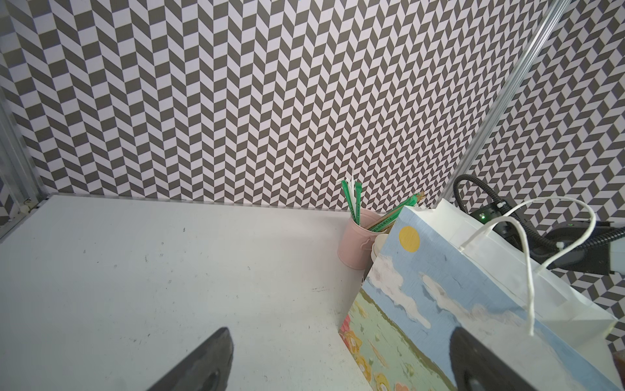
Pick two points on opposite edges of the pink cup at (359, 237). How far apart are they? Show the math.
Actual size ≈ 15.4 cm
Endpoints: (350, 267), (369, 210)
Size in the image = √((369 - 350)² + (267 - 210)²) = 60 px
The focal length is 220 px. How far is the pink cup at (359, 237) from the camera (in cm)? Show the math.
Distance from the camera = focal length × actual size / size in the image = 220 × 15.4 / 60 = 56.5 cm
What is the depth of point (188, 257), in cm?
43.3
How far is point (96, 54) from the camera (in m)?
0.401
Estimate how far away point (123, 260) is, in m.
0.392
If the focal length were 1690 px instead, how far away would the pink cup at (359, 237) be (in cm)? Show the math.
Distance from the camera = focal length × actual size / size in the image = 1690 × 15.4 / 60 = 433.8 cm
